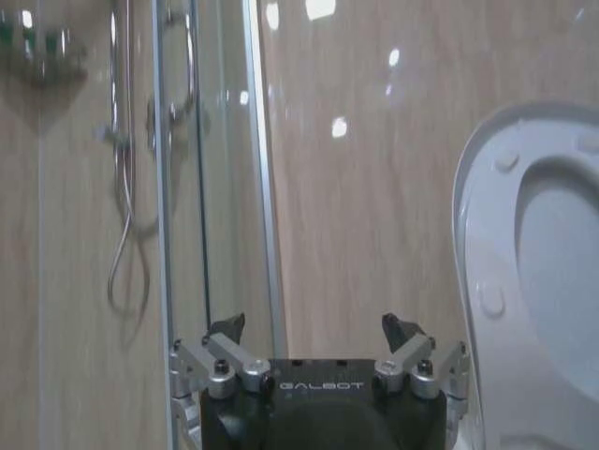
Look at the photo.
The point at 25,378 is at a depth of 105.7 cm.
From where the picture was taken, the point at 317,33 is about 100.9 cm away.
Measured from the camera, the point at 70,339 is 106.4 cm away.
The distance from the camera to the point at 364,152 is 93.4 cm.
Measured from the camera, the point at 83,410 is 102.1 cm away.
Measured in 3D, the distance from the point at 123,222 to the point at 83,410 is 48.2 cm.
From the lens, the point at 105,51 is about 118.8 cm away.
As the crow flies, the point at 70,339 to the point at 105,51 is 81.5 cm.
